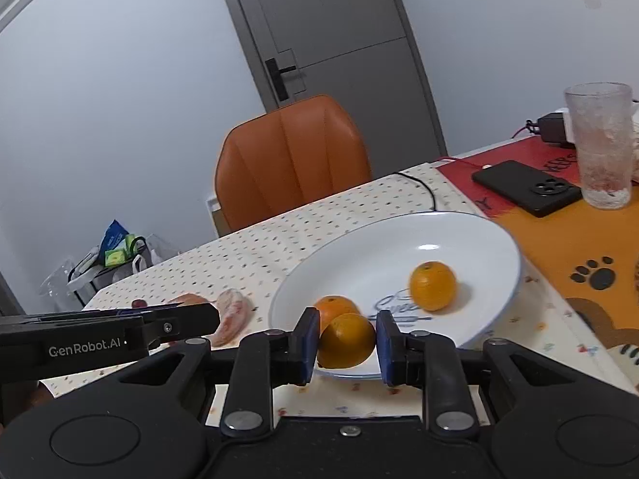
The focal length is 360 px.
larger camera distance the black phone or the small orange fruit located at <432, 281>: The black phone.
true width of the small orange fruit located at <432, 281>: 37 mm.
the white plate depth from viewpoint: 357 mm.
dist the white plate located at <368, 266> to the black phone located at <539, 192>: 219 mm.
